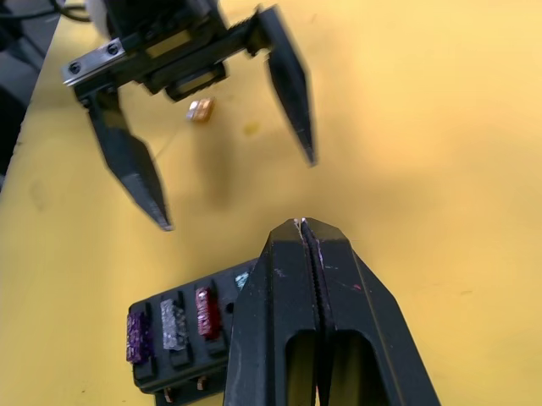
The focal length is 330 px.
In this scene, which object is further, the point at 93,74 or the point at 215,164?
the point at 215,164

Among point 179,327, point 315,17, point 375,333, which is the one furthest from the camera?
point 315,17

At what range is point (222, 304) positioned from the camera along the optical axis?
135 mm

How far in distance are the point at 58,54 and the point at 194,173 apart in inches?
8.78

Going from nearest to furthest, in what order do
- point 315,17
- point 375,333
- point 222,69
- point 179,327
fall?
point 375,333, point 179,327, point 222,69, point 315,17

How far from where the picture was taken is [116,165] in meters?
0.149

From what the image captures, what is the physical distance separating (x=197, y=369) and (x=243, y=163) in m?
0.116

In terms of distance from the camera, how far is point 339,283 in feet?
0.216

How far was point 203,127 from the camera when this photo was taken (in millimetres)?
223

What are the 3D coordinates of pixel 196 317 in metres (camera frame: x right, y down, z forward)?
(-0.030, 0.047, 0.134)

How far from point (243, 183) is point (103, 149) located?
0.247 ft

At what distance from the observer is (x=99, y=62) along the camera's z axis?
145 millimetres

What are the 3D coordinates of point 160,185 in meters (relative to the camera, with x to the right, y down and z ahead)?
(-0.053, -0.008, 0.159)

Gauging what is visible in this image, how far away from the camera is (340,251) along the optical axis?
0.074 m

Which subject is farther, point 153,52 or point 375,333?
point 153,52

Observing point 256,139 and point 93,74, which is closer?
point 93,74

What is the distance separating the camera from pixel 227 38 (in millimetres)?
159

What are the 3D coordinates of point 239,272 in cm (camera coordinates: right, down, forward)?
(-1.3, 3.0, 14.0)

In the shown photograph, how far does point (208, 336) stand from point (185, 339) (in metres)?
0.012

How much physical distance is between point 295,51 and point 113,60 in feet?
0.269

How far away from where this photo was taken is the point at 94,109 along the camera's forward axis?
152 millimetres

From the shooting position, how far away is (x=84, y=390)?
15.2cm

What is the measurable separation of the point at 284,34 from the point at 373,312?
134 mm
